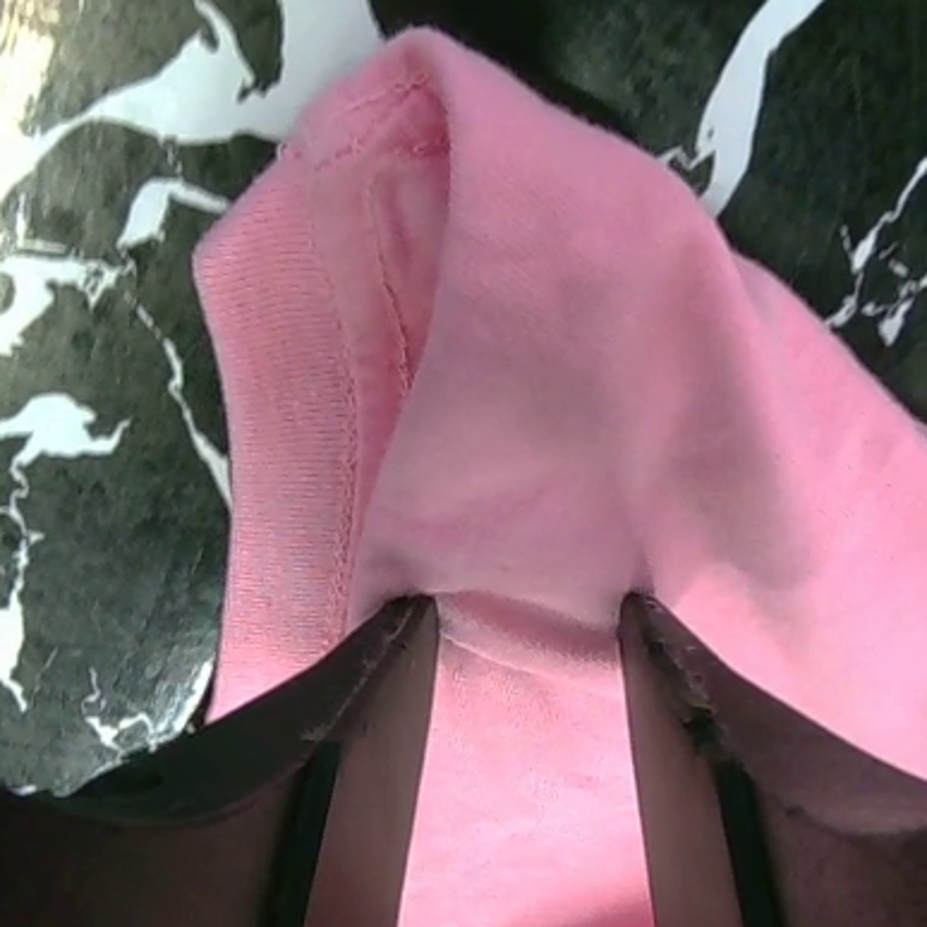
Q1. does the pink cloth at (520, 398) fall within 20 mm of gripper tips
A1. no

